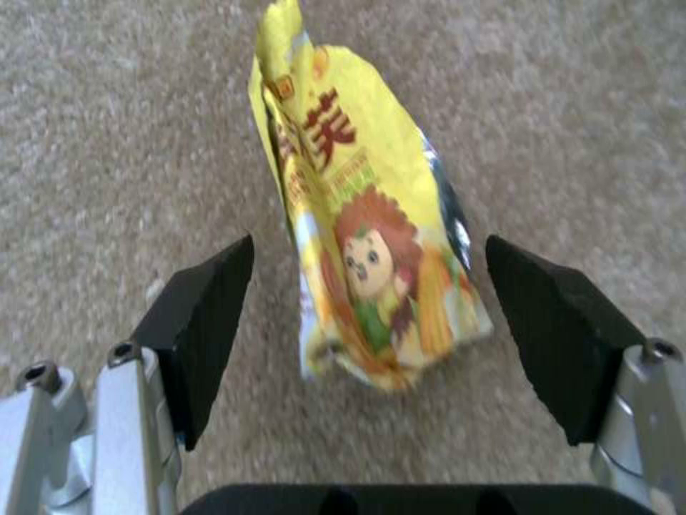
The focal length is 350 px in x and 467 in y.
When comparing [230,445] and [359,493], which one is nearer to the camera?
[359,493]

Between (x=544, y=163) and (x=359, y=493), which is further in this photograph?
(x=544, y=163)

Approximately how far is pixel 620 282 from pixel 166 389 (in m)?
0.173

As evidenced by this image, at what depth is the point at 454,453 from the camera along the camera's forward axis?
13.3cm

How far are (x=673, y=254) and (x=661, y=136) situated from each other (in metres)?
0.041

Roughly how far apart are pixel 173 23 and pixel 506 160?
0.498 feet

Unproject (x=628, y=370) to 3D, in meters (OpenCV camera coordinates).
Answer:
(0.063, 0.018, 0.076)

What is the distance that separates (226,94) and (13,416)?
11.2 centimetres

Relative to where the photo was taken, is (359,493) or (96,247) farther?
(96,247)

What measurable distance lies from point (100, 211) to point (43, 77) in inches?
1.94

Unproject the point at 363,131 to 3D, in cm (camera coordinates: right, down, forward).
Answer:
(0.7, -3.8, 13.4)

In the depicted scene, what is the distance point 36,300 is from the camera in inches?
5.13

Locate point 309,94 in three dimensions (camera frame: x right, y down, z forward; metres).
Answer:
(-0.014, -0.049, 0.135)

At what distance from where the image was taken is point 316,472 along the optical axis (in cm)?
13.0

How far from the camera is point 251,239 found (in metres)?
0.131

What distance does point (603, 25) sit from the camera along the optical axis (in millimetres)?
161

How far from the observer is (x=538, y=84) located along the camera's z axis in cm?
15.5

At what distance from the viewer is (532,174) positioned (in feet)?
0.490

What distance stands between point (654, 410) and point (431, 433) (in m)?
0.075

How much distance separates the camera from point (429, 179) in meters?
0.130

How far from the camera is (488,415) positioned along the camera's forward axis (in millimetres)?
135
